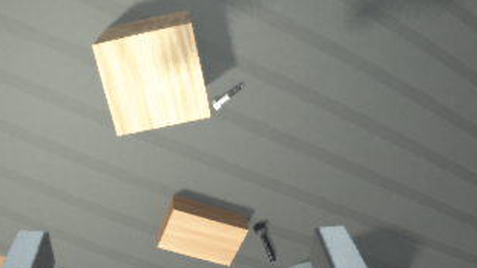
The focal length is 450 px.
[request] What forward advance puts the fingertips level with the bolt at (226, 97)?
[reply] about 12.2 centimeters
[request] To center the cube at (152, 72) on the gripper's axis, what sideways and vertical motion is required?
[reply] left by 1.1 centimeters, up by 1.6 centimeters
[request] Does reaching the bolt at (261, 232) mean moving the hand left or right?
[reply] right
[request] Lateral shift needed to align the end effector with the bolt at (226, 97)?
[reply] right by 2.3 centimeters
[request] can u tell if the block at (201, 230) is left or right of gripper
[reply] right
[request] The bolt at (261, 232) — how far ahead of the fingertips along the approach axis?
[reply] about 11.5 centimeters
